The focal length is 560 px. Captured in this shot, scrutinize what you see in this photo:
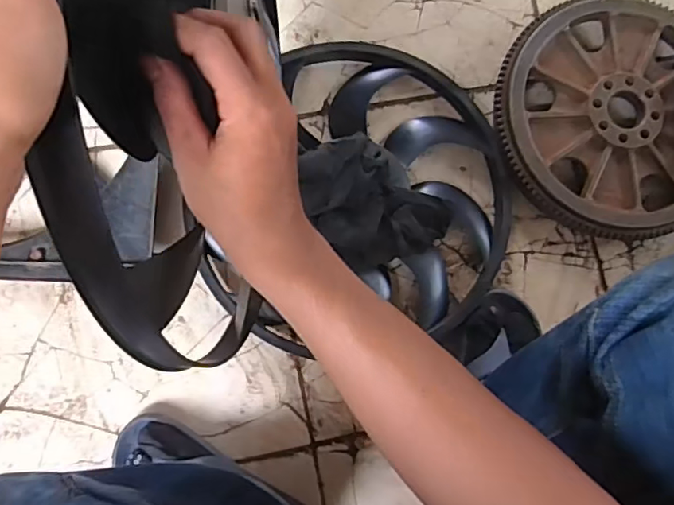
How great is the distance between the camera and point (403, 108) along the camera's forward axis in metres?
0.726

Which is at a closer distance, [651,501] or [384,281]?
[651,501]

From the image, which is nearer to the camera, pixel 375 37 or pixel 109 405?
pixel 109 405

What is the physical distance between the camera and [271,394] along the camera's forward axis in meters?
0.669

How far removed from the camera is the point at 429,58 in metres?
0.737

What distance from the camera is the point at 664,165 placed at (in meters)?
0.681

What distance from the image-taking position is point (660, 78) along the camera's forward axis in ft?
2.306

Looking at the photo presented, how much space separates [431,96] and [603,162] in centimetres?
23.2

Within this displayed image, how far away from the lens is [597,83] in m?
0.690

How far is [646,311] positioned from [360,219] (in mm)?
303

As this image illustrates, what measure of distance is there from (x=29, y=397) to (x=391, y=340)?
1.789ft

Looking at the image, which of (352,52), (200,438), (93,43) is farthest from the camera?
(352,52)

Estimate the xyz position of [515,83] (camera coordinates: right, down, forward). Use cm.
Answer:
(22.4, -21.1, 68.4)

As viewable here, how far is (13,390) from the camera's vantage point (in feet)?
2.178

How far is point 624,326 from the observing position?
0.311m

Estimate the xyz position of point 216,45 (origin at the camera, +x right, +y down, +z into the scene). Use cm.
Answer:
(-5.7, -10.0, 27.0)

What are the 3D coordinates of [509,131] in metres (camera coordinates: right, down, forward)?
(0.216, -0.150, 0.681)

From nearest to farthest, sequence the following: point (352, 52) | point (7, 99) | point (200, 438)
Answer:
1. point (7, 99)
2. point (200, 438)
3. point (352, 52)

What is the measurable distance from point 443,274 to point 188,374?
0.332 metres

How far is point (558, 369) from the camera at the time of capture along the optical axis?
38.2cm

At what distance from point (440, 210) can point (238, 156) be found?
441 millimetres

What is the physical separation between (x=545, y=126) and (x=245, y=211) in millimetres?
515

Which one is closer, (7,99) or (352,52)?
(7,99)
